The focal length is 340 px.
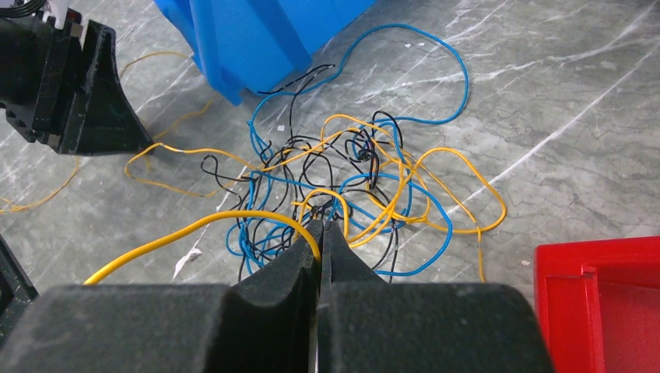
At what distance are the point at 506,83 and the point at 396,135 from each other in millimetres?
82

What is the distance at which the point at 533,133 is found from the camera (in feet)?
0.699

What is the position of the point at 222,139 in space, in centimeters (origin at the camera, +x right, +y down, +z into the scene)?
(-10.3, -4.1, 30.4)

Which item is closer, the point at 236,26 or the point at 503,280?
the point at 503,280

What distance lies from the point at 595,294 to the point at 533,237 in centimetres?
5.7

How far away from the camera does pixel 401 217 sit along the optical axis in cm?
22.1

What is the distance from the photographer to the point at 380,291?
1.29 inches

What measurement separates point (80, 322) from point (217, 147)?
0.945 ft

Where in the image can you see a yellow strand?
(210, 218)

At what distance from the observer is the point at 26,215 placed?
0.371 metres

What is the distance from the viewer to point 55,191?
0.366 meters

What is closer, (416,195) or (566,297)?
(566,297)

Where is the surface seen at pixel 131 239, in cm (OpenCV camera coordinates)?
(-18.5, 5.0, 30.4)

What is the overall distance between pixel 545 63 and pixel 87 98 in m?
0.325

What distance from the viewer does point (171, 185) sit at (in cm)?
30.8

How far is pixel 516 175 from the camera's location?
0.685ft

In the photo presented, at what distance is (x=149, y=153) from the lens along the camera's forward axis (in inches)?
13.07

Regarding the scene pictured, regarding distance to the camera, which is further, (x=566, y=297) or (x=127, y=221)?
(x=127, y=221)
